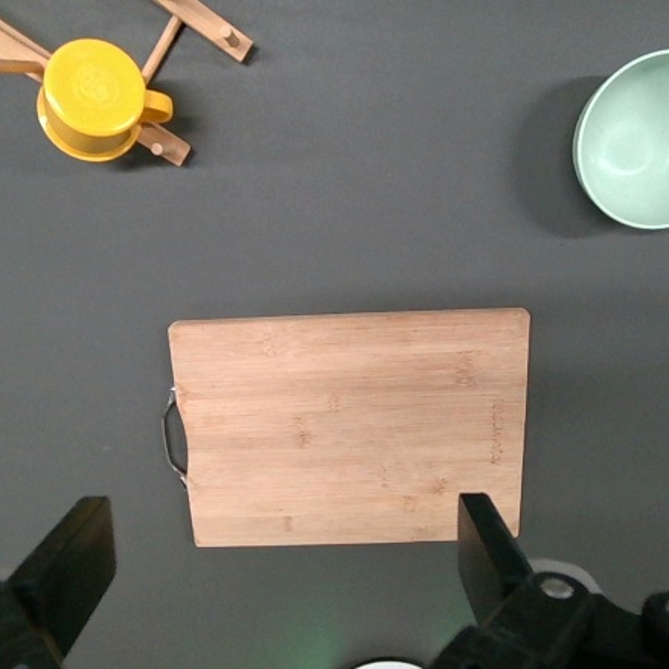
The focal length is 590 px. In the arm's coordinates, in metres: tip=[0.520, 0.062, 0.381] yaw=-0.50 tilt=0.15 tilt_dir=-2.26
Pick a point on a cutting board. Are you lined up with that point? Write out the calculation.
Cutting board: pixel (339, 428)
Going straight down, the gripper lands at: (325, 278)
Offset right in the picture ≈ 0.011 m
Offset up in the picture ≈ -0.145 m
Picture right, in the arm's axes = (cos(yaw), sin(yaw)) = (cos(-0.50), sin(-0.50)) = (0.878, -0.479)
Picture up, in the arm's axes = (-sin(yaw), cos(yaw)) = (0.479, 0.878)
Move = offset right * picture right + offset up * picture up = 0.011 * (0.878, -0.479) + (-0.145) * (0.479, 0.878) = (-0.060, -0.133) m
Goal = tip + move = (0.520, 0.062) + (-0.060, -0.133) = (0.460, -0.071) m
Length of the move = sqrt((-0.060)^2 + (-0.133)^2) = 0.146 m
Lined up (within 0.02 m)? 0.146 >= 0.02, so no
